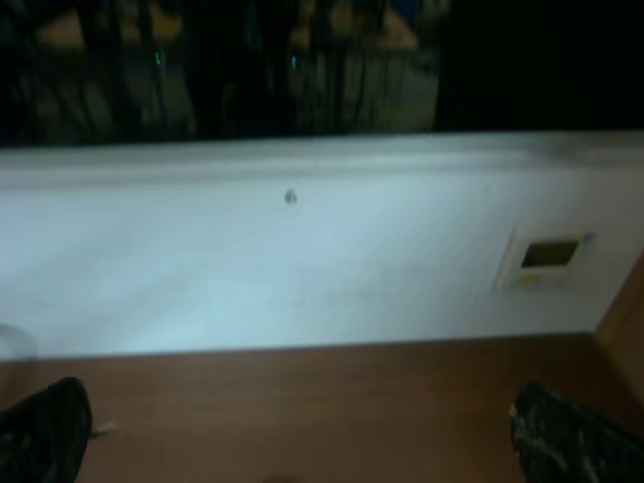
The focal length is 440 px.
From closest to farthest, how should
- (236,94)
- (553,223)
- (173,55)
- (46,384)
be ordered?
1. (173,55)
2. (236,94)
3. (553,223)
4. (46,384)

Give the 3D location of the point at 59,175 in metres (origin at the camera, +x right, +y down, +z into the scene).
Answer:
(-0.342, -0.087, 0.548)

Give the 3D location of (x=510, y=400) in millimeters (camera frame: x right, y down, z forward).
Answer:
(317, 268, 747)

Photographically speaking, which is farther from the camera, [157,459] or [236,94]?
[157,459]

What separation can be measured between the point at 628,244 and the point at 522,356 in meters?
0.261

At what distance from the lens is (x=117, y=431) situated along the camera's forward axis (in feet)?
2.218

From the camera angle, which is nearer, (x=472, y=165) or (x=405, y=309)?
(x=472, y=165)

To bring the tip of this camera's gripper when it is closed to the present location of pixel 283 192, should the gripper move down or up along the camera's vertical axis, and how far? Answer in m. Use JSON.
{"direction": "up", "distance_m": 0.102}

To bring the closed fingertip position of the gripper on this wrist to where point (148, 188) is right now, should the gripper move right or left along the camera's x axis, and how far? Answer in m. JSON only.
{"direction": "left", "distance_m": 0.228}

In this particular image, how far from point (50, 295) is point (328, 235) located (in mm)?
458

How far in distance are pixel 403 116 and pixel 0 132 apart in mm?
571

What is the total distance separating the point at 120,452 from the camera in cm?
65.0

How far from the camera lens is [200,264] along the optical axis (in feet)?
2.183

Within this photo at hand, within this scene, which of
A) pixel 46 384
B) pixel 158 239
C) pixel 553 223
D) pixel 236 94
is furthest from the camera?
pixel 46 384

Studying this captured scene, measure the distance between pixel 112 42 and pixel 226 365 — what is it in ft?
1.784

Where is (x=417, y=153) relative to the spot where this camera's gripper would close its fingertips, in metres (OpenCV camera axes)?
(0.135, -0.155, 0.508)

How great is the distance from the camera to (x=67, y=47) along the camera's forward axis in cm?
53.4

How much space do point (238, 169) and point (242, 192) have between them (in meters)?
0.032

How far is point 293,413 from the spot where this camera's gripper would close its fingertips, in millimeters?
668

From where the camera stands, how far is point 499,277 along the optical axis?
735 mm

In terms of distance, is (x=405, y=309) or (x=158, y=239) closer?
(x=158, y=239)

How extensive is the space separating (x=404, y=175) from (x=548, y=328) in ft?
1.570

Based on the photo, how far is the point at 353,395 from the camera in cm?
74.4

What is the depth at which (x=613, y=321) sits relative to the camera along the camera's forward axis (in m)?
0.818

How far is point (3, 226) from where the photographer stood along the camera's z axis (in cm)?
58.6

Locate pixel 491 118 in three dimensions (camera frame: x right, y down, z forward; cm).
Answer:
(24.6, -17.8, 64.1)

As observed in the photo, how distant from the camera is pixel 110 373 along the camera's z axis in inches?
29.75
